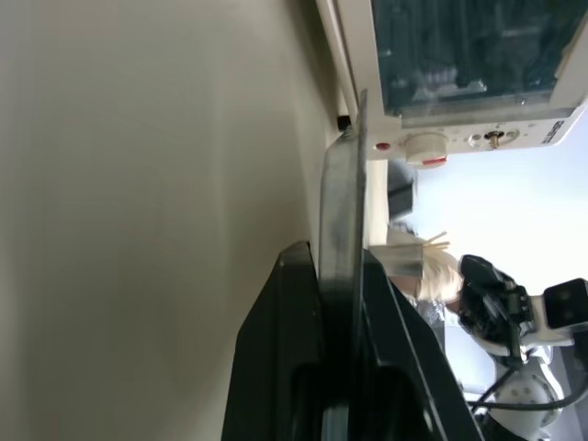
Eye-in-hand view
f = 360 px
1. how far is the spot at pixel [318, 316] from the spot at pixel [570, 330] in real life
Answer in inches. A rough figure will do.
A straight line from the spot at pixel [570, 330] to the spot at pixel [318, 316] would be 15 inches long.
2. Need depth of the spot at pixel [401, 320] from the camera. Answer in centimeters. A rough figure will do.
Along the camera's viewing axis, the spot at pixel [401, 320] is 6 centimeters out.
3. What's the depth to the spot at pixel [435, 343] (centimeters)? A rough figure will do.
Along the camera's viewing axis, the spot at pixel [435, 343] is 6 centimeters out.
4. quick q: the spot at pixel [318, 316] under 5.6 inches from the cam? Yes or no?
Yes.
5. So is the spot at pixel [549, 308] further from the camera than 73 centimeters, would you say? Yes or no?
No.
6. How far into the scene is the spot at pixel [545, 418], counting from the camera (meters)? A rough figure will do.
Along the camera's viewing axis, the spot at pixel [545, 418] is 0.35 meters out.
